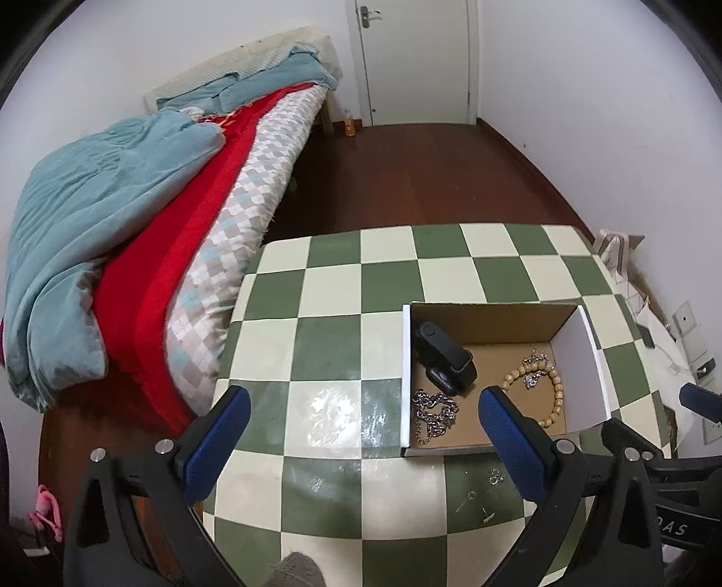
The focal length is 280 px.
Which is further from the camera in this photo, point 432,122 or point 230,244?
point 432,122

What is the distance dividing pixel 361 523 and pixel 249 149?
2.705 feet

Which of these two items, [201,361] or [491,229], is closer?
[201,361]

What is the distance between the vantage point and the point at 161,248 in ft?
1.231

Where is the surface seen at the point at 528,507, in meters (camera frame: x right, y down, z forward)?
(0.154, 0.188, 0.172)

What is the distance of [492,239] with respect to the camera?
36.8 cm

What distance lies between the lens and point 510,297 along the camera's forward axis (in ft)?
1.012

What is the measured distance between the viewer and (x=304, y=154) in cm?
164.2

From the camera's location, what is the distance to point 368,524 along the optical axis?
7.40 inches

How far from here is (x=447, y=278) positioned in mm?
335

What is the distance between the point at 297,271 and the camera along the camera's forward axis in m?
0.370

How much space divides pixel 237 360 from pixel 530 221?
1.264 meters

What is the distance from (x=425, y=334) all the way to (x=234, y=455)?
226 millimetres

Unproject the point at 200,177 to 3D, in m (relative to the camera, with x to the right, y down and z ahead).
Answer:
(-0.394, -0.311, 0.530)

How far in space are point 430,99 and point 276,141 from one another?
1.648 m

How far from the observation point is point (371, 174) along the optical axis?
137.1cm

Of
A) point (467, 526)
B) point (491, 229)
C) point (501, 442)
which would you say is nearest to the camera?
point (501, 442)

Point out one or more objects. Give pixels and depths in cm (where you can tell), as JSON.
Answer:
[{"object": "open cardboard box", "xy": [591, 356], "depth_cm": 18.3}, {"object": "wooden bead bracelet", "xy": [557, 398]}, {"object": "black smartwatch", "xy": [445, 356], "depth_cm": 22.3}, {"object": "bed", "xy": [135, 225], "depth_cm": 40.1}, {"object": "white door", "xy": [415, 59]}, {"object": "chunky silver chain", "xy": [432, 415]}]
